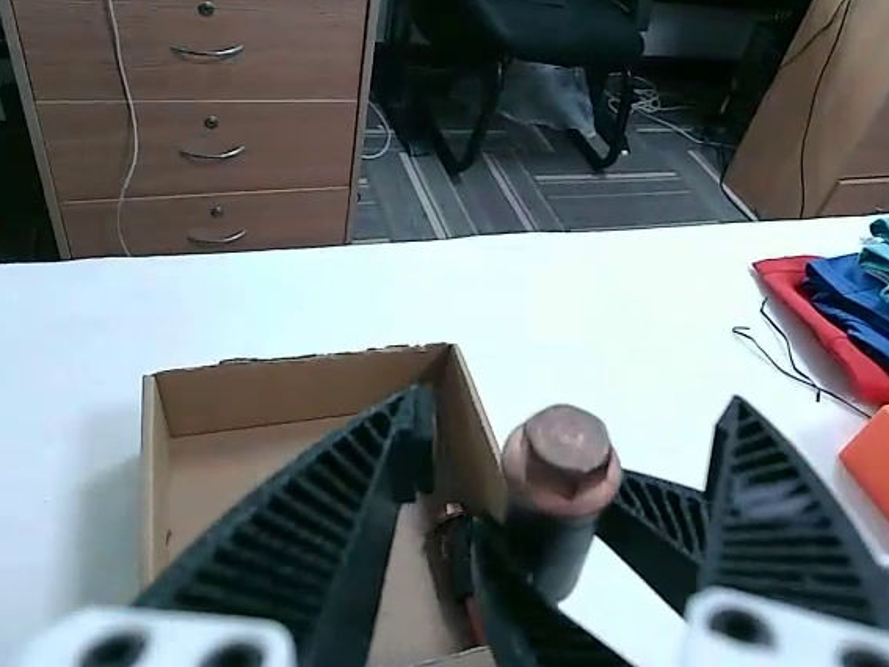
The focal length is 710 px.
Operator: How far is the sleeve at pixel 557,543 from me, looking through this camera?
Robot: Roughly 5.2 inches.
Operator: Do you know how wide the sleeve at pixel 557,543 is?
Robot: Roughly 0.7 inches.
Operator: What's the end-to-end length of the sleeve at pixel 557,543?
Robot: Roughly 1.2 inches.
